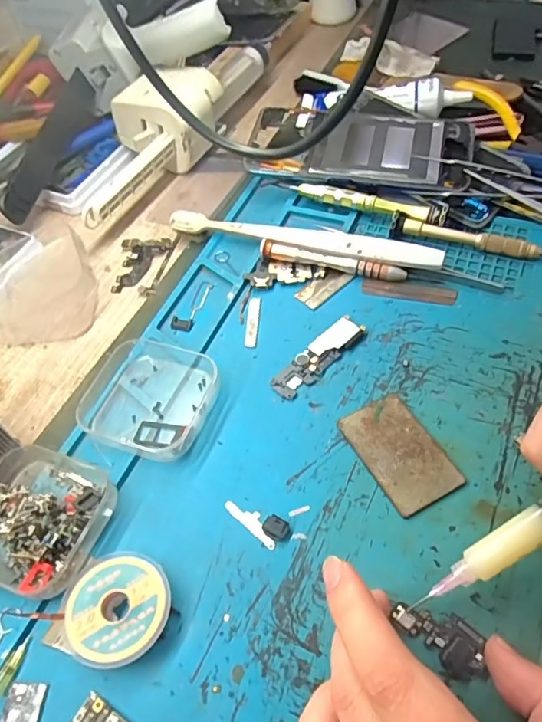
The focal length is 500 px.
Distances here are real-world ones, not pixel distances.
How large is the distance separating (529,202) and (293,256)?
15.9 cm

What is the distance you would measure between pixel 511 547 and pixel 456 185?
0.827 feet

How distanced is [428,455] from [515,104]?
1.038ft

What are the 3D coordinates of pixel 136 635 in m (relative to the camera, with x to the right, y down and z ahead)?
(-0.055, 0.112, 0.199)

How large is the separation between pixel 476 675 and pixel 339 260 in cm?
23.6

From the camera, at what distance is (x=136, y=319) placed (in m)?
0.33

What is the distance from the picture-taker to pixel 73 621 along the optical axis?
0.20 metres

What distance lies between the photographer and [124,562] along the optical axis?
0.716 feet

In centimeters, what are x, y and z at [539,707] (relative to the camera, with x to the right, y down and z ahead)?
(9.2, 11.9, 16.0)

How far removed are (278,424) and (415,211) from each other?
0.18 m

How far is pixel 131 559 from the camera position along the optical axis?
0.22 metres

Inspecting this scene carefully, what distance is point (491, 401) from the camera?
10.25 inches

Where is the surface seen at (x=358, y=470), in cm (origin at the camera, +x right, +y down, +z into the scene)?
(4.4, 5.5, 24.6)

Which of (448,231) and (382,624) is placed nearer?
(382,624)

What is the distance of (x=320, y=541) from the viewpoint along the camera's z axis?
8.87 inches

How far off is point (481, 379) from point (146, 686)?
21.8cm

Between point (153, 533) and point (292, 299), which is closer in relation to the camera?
point (153, 533)

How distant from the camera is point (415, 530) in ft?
0.73

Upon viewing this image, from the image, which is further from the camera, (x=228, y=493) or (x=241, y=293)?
(x=241, y=293)

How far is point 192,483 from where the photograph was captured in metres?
0.25

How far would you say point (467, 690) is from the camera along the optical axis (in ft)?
0.60

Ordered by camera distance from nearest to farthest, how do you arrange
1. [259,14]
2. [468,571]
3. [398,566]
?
[468,571]
[398,566]
[259,14]

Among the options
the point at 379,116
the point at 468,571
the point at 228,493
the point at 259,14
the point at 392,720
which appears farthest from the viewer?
the point at 259,14
